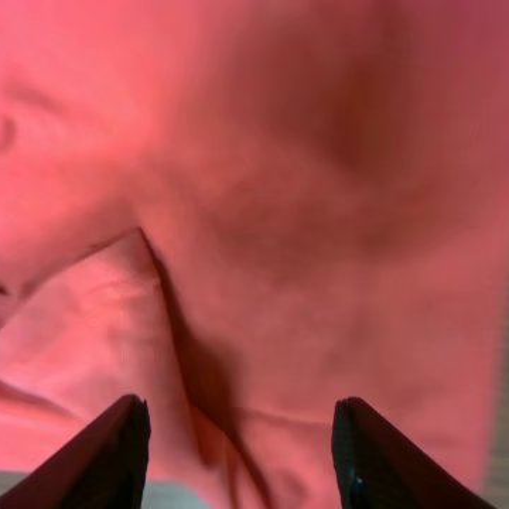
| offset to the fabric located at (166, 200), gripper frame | 2.6 cm to the left / 2.1 cm up / 8.3 cm forward. |
